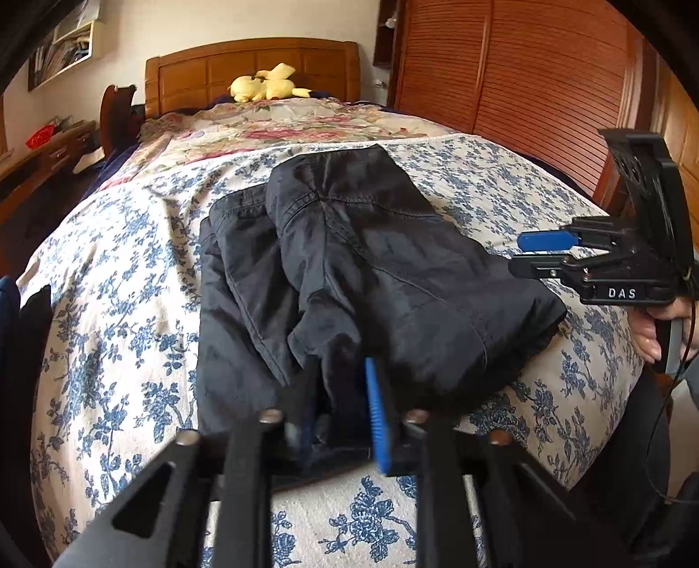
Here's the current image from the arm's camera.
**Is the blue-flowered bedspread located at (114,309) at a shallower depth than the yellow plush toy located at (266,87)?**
Yes.

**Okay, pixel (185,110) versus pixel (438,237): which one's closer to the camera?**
Pixel (438,237).

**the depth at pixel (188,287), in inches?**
Approx. 9.8 inches.

